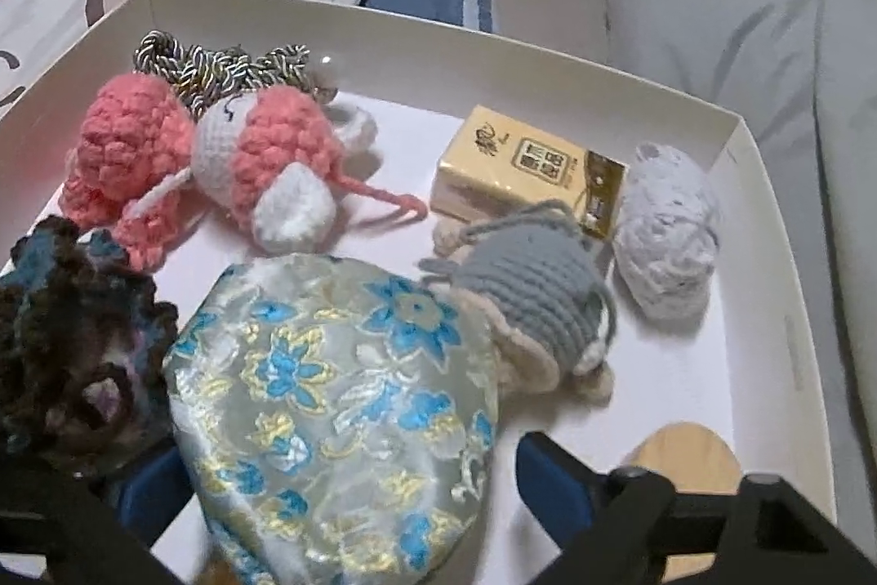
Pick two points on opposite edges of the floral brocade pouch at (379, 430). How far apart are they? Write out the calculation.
Actual size: about 6.4 cm
Edge pixels: (175, 425), (493, 434)
Apparent size = sqrt((493 - 175)^2 + (434 - 425)^2) = 318 px
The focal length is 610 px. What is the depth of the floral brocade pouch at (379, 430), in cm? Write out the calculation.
Distance from the camera = focal length * actual size / apparent size = 610 * 6.4 / 318 = 12.3 cm
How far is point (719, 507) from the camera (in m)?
0.078
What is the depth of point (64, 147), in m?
0.250
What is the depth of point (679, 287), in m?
0.209
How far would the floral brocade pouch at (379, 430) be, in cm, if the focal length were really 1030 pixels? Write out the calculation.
Distance from the camera = focal length * actual size / apparent size = 1030 * 6.4 / 318 = 20.7 cm
